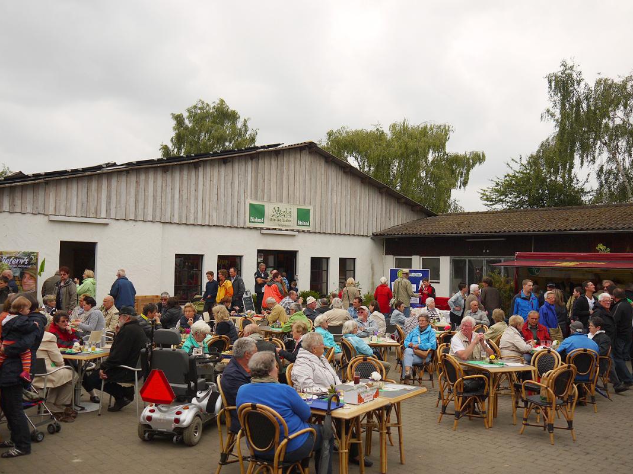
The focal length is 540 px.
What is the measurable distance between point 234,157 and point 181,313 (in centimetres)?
832

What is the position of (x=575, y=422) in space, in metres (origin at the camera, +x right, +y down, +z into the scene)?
(3.64, 2.60, 7.52)

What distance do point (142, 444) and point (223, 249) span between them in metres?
11.4

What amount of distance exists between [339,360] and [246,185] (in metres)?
10.0

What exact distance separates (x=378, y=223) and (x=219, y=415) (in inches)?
693

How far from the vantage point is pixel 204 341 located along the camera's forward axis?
28.1ft

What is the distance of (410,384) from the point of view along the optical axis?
9611mm

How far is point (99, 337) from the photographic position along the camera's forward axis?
8302 mm

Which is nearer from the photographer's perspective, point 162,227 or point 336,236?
point 162,227

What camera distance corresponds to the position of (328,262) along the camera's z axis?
20.8 m

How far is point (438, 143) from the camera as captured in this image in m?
32.8

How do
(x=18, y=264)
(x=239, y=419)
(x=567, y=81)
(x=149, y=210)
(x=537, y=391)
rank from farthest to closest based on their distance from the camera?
(x=567, y=81) > (x=149, y=210) > (x=18, y=264) > (x=537, y=391) > (x=239, y=419)

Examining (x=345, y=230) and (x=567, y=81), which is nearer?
(x=345, y=230)

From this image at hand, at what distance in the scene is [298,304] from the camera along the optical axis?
11.9 meters

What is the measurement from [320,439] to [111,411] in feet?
13.5

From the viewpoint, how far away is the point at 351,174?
21.5m

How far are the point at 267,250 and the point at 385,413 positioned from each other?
1358 centimetres

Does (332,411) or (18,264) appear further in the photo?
(18,264)

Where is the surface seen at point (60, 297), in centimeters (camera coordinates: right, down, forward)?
(-557, 131, 1174)

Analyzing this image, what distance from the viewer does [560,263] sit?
15.5 m

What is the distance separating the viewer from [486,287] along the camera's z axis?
1315cm

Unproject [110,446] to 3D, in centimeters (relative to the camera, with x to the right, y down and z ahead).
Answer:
(-235, 240, 616)

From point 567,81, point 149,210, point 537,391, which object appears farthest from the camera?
point 567,81
